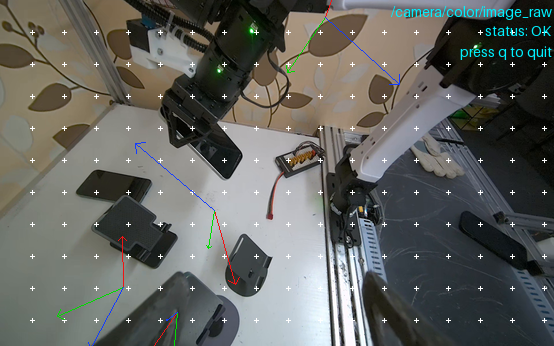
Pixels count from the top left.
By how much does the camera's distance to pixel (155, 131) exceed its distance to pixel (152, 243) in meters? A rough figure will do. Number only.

0.24

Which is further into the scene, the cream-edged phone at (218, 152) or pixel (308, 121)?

pixel (308, 121)

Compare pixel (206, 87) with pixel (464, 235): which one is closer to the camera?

pixel (206, 87)

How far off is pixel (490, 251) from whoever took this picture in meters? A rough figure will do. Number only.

0.49

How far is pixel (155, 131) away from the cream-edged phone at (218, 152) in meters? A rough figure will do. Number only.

0.39

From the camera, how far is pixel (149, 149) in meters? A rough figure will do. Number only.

0.55

